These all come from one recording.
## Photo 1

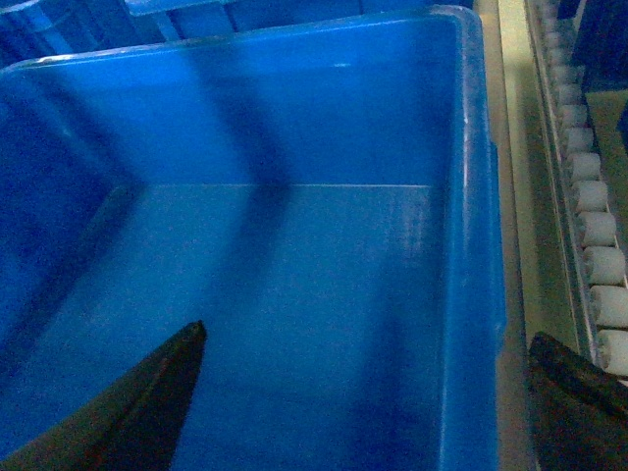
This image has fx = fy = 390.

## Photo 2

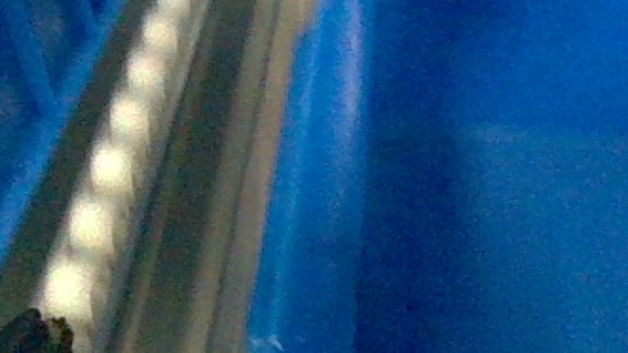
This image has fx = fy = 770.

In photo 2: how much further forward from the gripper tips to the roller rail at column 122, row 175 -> 27.0 cm
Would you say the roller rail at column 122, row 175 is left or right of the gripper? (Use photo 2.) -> left
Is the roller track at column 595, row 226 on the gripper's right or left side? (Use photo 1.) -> right
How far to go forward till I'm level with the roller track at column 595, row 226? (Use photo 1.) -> 22.7 cm
